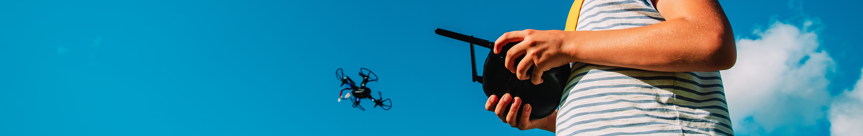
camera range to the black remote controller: 30.8 inches.
